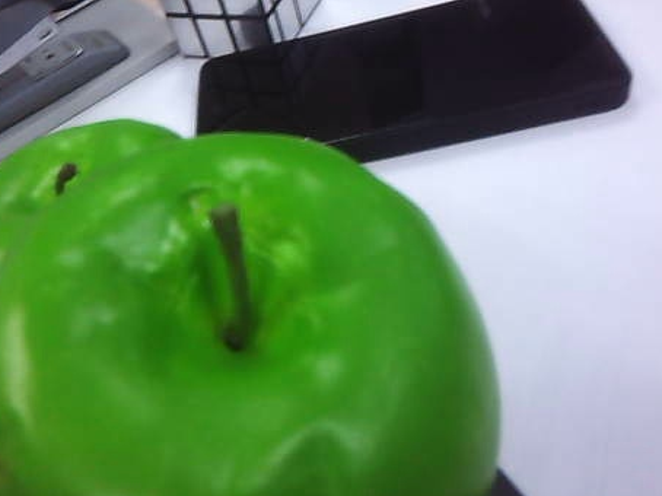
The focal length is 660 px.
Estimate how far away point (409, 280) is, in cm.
8.5
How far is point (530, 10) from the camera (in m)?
0.28
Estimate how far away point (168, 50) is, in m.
0.34
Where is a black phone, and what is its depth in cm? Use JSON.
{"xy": [516, 57], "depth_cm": 25.9}
